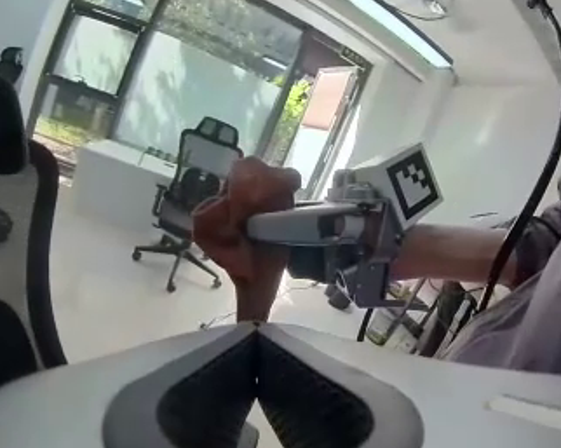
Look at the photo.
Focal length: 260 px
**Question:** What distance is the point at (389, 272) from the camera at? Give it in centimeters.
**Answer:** 25.5cm

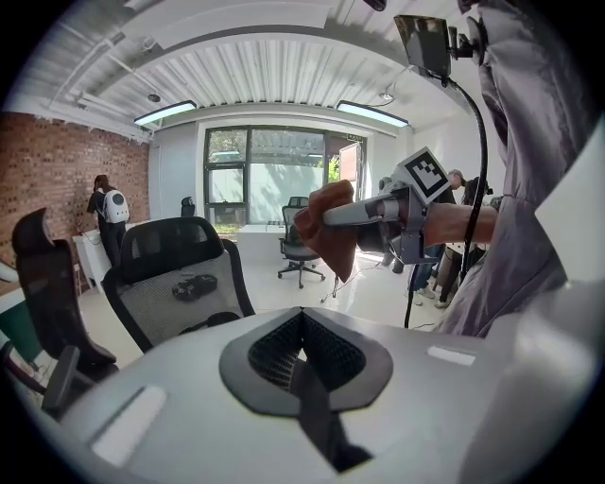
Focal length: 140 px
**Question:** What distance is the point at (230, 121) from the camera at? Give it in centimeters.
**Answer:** 206.7cm

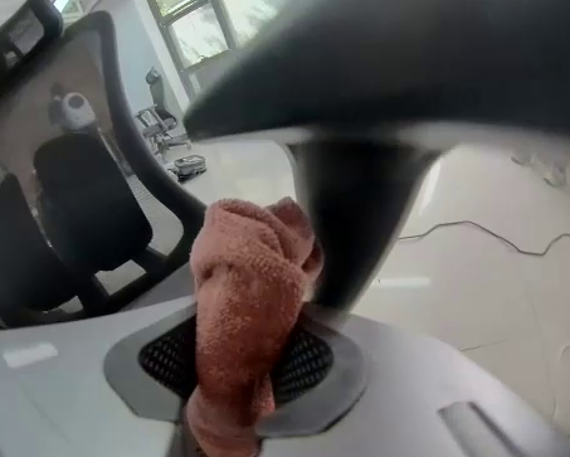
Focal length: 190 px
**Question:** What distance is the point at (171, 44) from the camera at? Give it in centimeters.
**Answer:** 161.1cm

